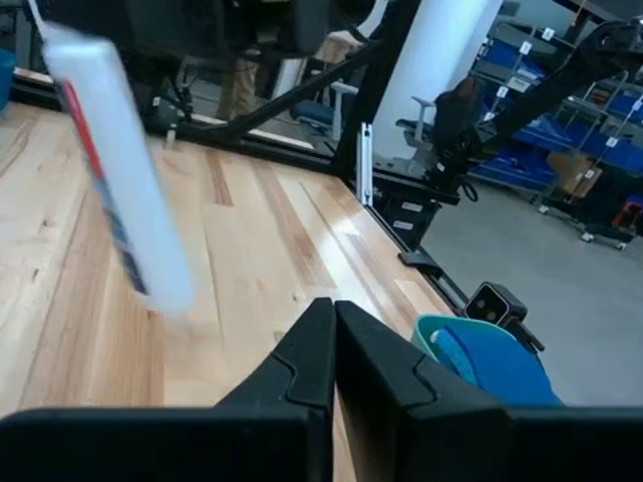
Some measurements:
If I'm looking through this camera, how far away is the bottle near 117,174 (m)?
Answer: 0.21 m
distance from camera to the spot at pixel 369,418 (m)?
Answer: 0.07 m
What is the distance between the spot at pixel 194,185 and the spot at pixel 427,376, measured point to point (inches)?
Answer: 21 in
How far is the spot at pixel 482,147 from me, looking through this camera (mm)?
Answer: 856 mm
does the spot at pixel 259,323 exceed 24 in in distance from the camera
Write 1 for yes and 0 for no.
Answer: 0
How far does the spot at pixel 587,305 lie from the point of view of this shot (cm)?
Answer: 305 cm
